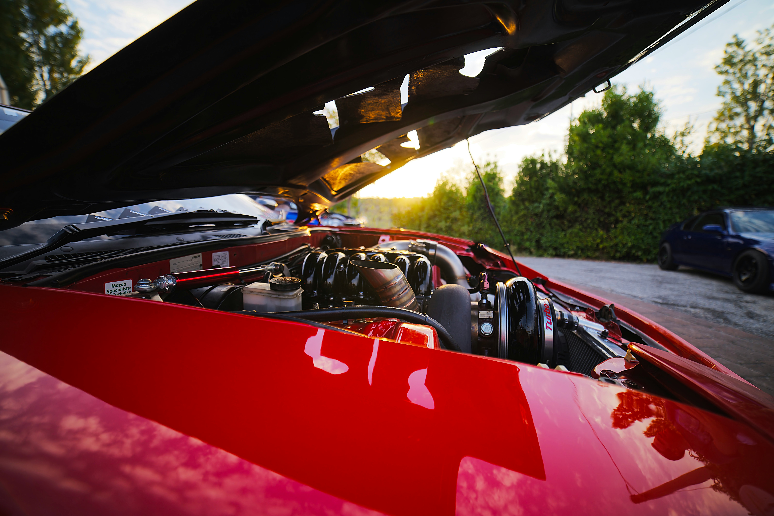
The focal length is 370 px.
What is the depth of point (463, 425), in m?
0.407
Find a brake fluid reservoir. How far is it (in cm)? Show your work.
Pixel: (273, 295)
Edges: (242, 298), (302, 291)
Span in the image = sqrt((302 - 242)^2 + (298 - 291)^2) = 60 px
Real span ≈ 11.4 cm
Distance from the camera = focal length * real span / span in the image = 370 * 11.4 / 60 = 70.3 cm
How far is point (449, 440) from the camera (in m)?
0.392
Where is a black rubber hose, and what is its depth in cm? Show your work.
Pixel: (374, 312)
Edges: (266, 314), (453, 339)
Span in the image = sqrt((453 - 266)^2 + (339 - 314)^2) = 189 px
Real span ≈ 33.7 cm
Distance from the camera = focal length * real span / span in the image = 370 * 33.7 / 189 = 66.0 cm
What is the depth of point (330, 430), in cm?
39.6
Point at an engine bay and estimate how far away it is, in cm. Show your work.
Pixel: (412, 303)
Edges: (141, 280), (644, 342)
Span in the image = sqrt((644 - 141)^2 + (342 - 280)^2) = 507 px
Real span ≈ 112.0 cm
Distance from the camera = focal length * real span / span in the image = 370 * 112.0 / 507 = 81.7 cm
